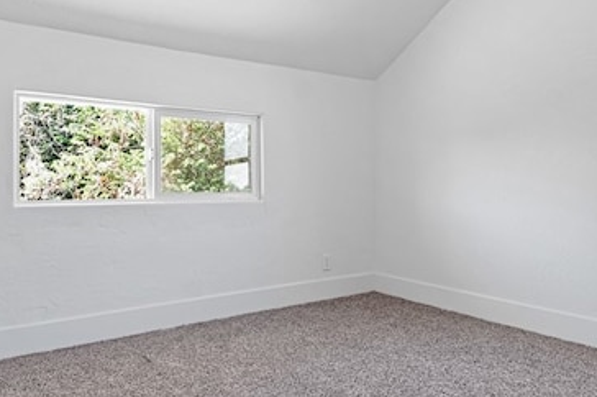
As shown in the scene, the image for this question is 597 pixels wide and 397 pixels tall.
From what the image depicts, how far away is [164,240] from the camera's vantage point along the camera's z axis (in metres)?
3.49

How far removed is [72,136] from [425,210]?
106 inches

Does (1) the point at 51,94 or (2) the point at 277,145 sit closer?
(1) the point at 51,94

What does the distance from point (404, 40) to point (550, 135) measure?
1.42 m

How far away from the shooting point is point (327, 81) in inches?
171

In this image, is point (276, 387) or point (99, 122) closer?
point (276, 387)

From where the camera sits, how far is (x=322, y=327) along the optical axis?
351cm

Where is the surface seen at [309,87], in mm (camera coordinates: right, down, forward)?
(86, -922, 4239)

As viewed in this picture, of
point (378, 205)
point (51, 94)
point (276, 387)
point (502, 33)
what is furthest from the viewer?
point (378, 205)

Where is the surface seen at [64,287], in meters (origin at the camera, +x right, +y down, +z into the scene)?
(-1.41, 0.54, 3.07)

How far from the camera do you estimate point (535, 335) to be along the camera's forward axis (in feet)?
10.9

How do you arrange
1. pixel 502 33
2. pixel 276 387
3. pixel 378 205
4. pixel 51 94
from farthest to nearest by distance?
pixel 378 205 → pixel 502 33 → pixel 51 94 → pixel 276 387

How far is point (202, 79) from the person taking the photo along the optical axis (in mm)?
3642

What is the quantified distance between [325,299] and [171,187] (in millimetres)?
1616

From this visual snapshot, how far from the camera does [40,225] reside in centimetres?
299

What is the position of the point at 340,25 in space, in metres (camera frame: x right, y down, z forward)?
(0.31, -1.28, 3.75)

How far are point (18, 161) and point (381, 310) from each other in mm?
2690

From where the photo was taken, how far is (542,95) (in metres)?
3.37

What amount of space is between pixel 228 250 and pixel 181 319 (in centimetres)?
60

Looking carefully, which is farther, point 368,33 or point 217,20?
point 368,33

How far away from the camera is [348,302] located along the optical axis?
421cm

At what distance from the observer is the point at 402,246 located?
173 inches

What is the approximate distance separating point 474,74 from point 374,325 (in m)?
1.95
